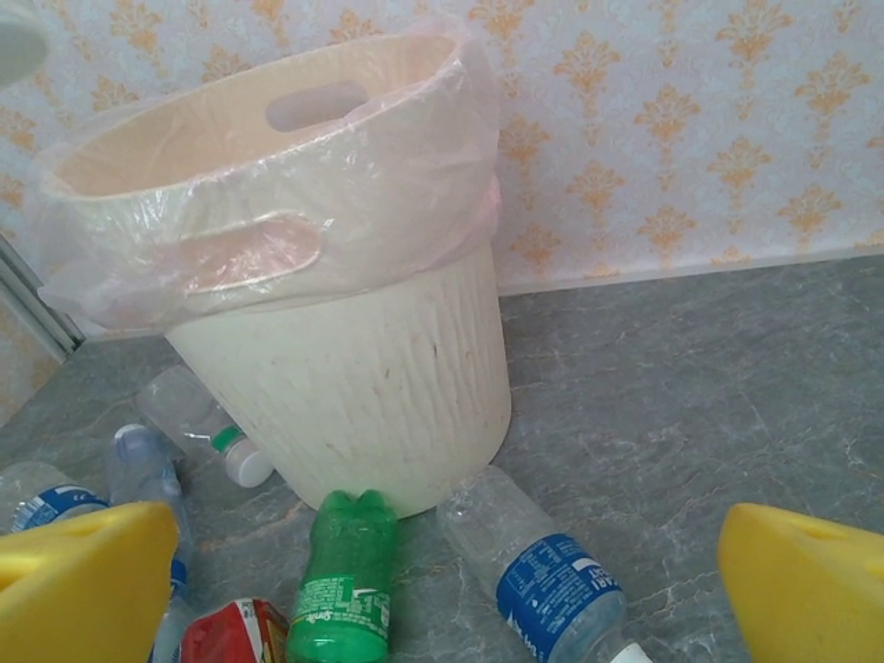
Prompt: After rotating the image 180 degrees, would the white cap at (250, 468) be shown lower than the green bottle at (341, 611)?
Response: yes

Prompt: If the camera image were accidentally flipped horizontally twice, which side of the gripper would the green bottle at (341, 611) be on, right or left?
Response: left

